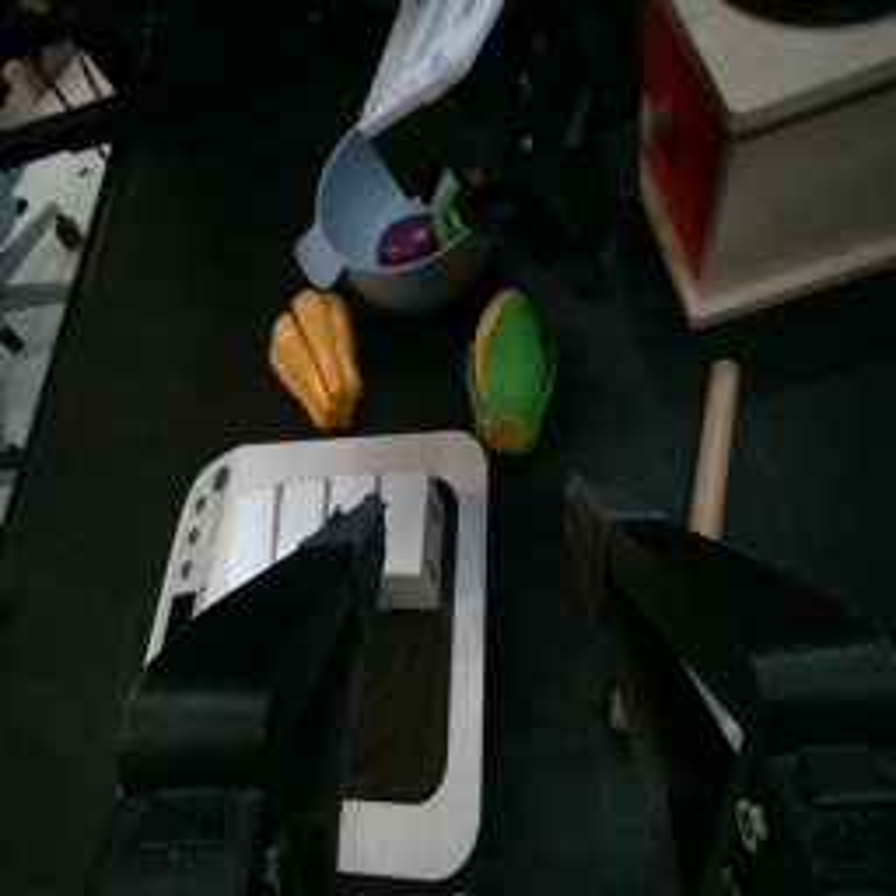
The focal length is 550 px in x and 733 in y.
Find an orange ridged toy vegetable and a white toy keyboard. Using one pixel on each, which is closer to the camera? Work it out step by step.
Orange ridged toy vegetable: pixel (316, 362), depth ≈ 28.1 cm
White toy keyboard: pixel (411, 544), depth ≈ 20.5 cm
Compare the depths: 20.5 < 28.1
Answer: white toy keyboard
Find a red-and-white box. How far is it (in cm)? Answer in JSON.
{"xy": [792, 145], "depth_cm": 20.3}
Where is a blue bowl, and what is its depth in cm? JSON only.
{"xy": [379, 208], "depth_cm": 32.9}
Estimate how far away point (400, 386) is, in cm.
29.0
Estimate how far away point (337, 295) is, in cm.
32.1
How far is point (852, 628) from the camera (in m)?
0.075
